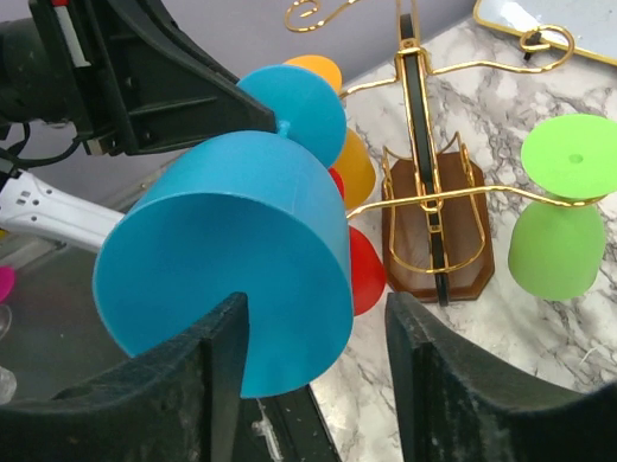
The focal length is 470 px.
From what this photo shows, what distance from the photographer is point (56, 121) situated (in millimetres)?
288

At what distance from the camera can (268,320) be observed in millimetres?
152

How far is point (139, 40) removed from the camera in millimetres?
251

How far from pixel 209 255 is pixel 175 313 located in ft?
0.088

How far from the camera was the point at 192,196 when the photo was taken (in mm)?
128

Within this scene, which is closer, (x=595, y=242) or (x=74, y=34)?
(x=74, y=34)

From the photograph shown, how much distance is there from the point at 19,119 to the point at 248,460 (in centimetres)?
44.8

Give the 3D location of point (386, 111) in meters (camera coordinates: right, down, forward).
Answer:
(0.122, -0.186, 0.729)

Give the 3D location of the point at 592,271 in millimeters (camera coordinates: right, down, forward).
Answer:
(252, 36, 395)

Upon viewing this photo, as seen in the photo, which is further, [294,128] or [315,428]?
[315,428]

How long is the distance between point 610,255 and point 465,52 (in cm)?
38.8

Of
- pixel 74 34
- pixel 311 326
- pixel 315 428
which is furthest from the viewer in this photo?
pixel 315 428

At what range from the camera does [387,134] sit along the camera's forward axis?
709 mm

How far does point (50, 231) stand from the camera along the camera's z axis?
53.4 centimetres

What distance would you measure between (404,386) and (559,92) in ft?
2.240

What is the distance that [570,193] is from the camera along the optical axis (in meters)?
0.299

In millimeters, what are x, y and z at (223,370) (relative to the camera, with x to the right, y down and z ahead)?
(-19, 31, 106)

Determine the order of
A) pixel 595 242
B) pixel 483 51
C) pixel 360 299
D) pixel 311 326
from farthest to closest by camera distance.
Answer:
pixel 483 51 > pixel 360 299 > pixel 595 242 > pixel 311 326

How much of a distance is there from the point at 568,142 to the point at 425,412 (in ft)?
1.019

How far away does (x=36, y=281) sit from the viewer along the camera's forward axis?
80.6 centimetres

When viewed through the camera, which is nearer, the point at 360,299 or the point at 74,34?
the point at 74,34

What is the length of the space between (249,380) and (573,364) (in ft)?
1.523

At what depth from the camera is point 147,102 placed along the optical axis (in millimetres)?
266
